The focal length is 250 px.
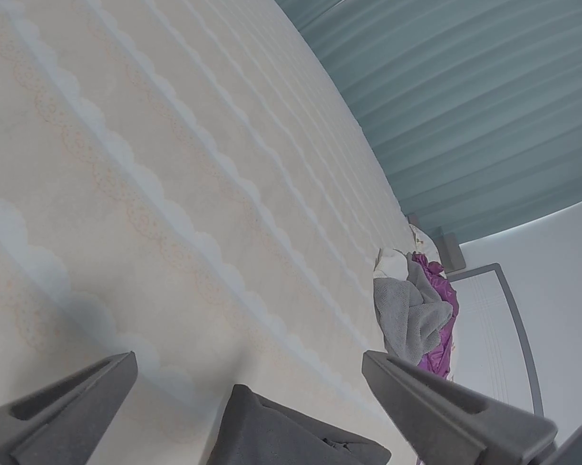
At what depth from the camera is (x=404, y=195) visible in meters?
1.563

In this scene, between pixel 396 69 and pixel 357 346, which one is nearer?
pixel 357 346

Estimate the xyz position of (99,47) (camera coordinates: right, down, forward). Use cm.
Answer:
(-13.3, -14.0, 12.0)

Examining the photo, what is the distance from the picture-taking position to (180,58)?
0.633 feet

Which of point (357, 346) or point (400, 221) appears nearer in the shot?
point (357, 346)

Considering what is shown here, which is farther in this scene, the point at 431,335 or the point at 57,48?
the point at 431,335

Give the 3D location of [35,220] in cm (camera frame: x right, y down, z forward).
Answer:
(-11.2, -0.7, 7.4)

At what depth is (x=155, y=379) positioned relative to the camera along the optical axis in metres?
0.099

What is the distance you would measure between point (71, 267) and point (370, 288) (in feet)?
1.319

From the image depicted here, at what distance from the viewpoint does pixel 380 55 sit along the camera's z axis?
1.126m

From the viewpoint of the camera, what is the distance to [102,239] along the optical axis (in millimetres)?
100

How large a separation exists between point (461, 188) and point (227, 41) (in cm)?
162.8

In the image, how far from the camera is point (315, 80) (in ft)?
2.169

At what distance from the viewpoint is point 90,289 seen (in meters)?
0.088

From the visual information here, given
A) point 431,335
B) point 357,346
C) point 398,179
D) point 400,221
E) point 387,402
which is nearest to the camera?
point 387,402

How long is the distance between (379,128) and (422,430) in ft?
5.046

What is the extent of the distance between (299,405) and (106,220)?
0.197 meters

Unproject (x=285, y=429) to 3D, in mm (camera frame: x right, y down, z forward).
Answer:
(0, 131, 138)

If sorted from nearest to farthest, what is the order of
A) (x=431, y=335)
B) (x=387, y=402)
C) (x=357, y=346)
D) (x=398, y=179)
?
(x=387, y=402), (x=357, y=346), (x=431, y=335), (x=398, y=179)

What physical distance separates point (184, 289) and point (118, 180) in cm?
7.3

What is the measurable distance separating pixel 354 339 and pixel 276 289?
16.2 centimetres

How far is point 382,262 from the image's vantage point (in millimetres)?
463

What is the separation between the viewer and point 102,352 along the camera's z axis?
8.3 cm
